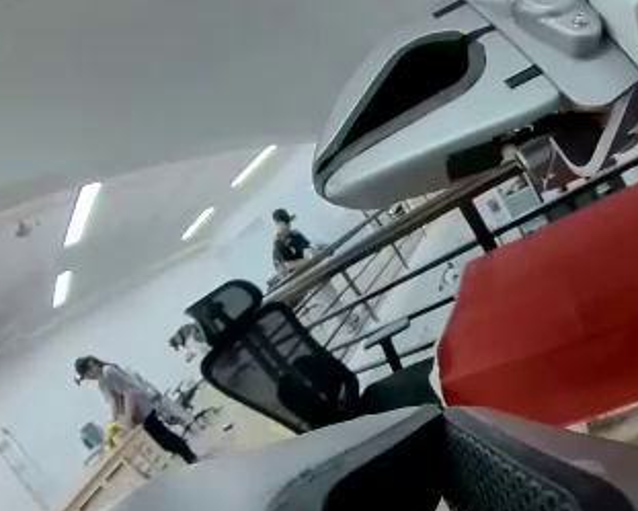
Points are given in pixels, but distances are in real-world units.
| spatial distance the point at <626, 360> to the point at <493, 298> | 42.3 cm |
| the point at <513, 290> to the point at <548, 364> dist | 30.8 cm |
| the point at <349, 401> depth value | 150.5 cm |
